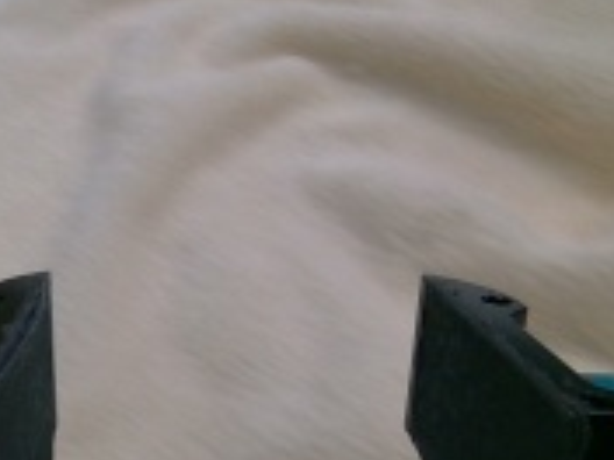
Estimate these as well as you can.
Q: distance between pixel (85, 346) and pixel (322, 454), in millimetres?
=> It comes to 73 millimetres.
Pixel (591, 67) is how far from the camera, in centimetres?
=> Estimated at 33.3 centimetres.
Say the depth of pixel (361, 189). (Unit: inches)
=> The depth is 10.6 inches.
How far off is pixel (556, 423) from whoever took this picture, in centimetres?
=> It's 8.0 centimetres away.
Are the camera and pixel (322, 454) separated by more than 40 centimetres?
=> No
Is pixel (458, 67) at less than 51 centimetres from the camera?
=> Yes
